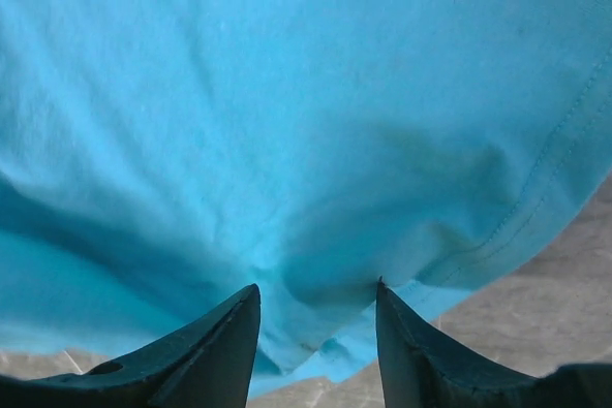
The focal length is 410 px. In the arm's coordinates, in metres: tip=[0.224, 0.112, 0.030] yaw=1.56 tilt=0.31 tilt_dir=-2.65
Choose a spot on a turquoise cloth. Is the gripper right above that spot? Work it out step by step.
Turquoise cloth: at (192, 150)
Where the gripper would land: (322, 275)
Offset right in the image ≈ -0.047 m
Offset up in the image ≈ 0.047 m
Image right, in the arm's axes = (cos(yaw), sin(yaw)) = (cos(1.56), sin(1.56)) = (0.011, 1.000)
Image up, in the arm's axes = (-sin(yaw), cos(yaw)) = (-1.000, 0.011)
Move = offset right × image right + offset up × image up = -0.047 × (0.011, 1.000) + 0.047 × (-1.000, 0.011) = (-0.048, -0.046) m
Target = tip + move = (0.224, 0.112) + (-0.048, -0.046) = (0.176, 0.066) m
Distance to move = √((-0.048)² + (-0.046)²) = 0.066 m
Lined up (within 0.02 m)? 0.066 ≥ 0.02, so no
